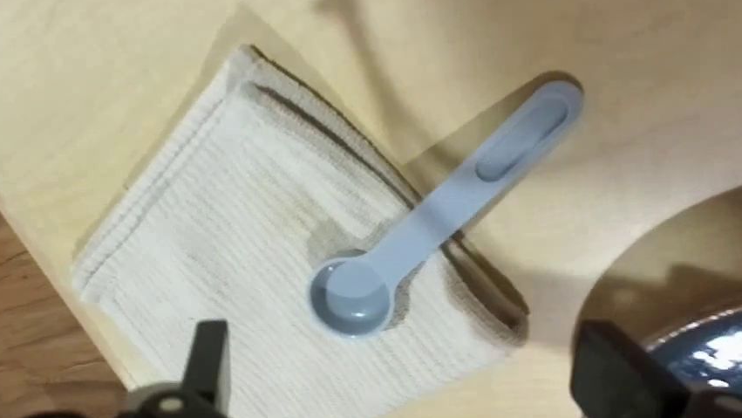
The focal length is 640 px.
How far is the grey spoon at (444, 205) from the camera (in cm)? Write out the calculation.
Actual size: about 14.9 cm
Edge pixels: (325, 325), (568, 81)
Size in pixels = sqrt((568 - 325)^2 + (325 - 81)^2) = 344 px
Depth = focal length * actual size / size in pixels = 640 * 14.9 / 344 = 27.7 cm
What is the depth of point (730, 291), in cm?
25.9
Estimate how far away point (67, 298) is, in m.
0.449
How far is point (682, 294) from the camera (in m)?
0.267
